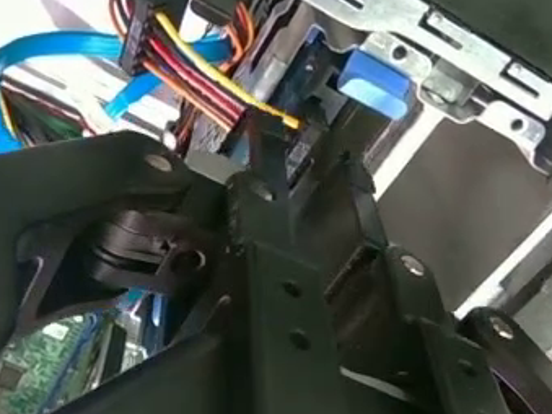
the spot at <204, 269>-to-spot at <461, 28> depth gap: 0.9 inches
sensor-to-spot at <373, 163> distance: 6.8 inches
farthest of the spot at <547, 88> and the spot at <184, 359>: the spot at <547, 88>
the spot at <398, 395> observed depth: 3.8 inches
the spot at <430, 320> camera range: 4.5 inches
